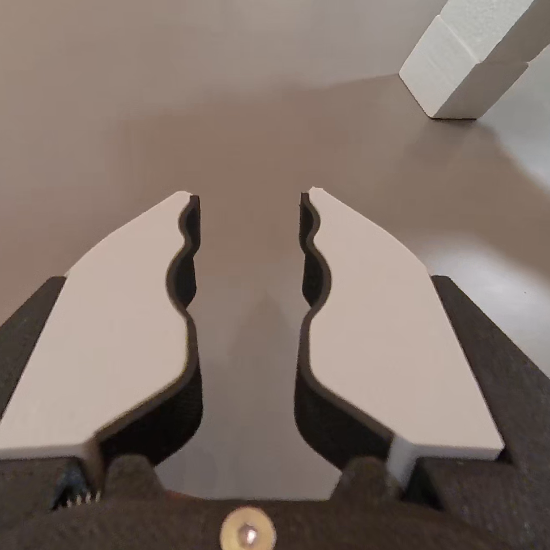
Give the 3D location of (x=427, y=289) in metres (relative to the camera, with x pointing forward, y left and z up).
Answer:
(0.092, -0.030, -0.002)

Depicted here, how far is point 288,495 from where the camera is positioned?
16.7 cm

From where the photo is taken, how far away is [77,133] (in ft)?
0.683

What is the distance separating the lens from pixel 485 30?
0.861 ft

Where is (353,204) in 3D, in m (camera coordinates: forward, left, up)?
(0.247, -0.042, 0.041)

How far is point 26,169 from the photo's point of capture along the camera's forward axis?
0.190m

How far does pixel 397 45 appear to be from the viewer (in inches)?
13.81

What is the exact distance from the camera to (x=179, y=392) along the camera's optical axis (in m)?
0.072

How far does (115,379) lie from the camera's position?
7.3 cm

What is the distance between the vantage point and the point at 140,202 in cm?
20.2

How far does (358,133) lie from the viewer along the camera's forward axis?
10.94 inches

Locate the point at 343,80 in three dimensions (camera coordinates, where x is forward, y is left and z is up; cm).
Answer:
(30.3, -4.7, 13.7)
